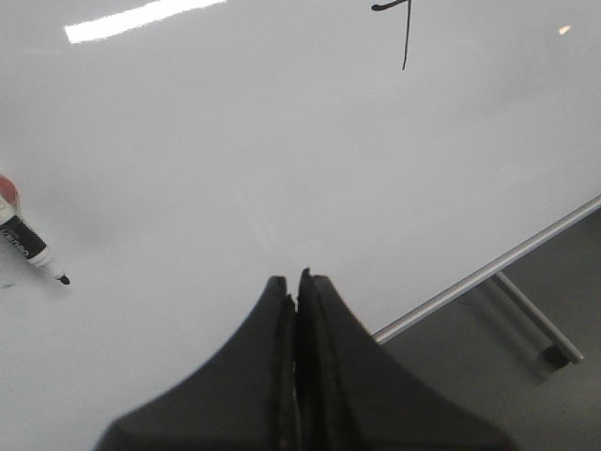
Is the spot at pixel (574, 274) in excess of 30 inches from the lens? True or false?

true

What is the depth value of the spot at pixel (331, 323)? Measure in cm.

9.4 centimeters

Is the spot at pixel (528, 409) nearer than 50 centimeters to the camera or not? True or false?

false

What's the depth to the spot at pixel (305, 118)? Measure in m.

0.386 meters

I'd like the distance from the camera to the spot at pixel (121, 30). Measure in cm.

30.6 centimeters

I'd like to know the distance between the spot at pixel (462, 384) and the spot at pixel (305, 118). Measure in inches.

40.6 inches

